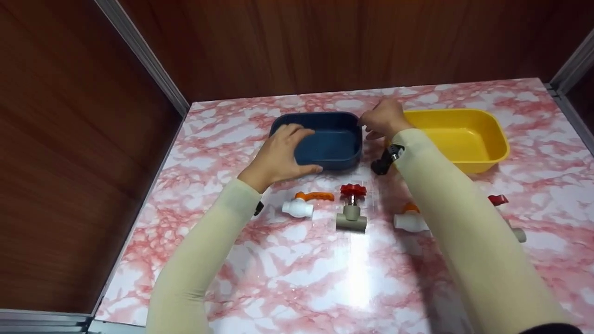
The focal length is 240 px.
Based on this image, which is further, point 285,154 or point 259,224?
point 259,224

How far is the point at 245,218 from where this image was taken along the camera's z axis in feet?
1.441

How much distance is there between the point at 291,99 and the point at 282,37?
0.192 meters

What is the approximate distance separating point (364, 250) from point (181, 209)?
47.6cm

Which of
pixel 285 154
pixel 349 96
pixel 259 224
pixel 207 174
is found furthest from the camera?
pixel 349 96

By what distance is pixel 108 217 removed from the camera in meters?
0.660

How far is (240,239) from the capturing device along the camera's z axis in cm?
58.7

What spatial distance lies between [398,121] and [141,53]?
2.457ft

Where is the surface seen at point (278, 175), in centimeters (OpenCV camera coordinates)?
(-2.6, 1.2, 47.0)

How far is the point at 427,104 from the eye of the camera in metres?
0.711

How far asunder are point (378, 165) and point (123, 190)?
0.689 meters

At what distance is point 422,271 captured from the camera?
1.583ft

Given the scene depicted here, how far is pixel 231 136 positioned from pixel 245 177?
0.361 meters

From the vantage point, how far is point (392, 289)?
0.474 m

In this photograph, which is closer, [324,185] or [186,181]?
[324,185]

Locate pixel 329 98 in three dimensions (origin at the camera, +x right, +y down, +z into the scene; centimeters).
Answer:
(12.1, -23.0, 79.9)

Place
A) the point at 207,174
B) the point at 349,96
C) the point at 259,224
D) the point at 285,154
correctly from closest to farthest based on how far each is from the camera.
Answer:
1. the point at 285,154
2. the point at 259,224
3. the point at 207,174
4. the point at 349,96

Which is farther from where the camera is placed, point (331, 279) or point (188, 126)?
point (188, 126)

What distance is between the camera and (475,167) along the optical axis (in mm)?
572

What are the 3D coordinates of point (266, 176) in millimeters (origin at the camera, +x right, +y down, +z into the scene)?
(-48, 14, 461)

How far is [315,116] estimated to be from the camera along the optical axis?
69.6 cm

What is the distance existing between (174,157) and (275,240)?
1.450ft

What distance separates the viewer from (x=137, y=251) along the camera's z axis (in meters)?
0.617
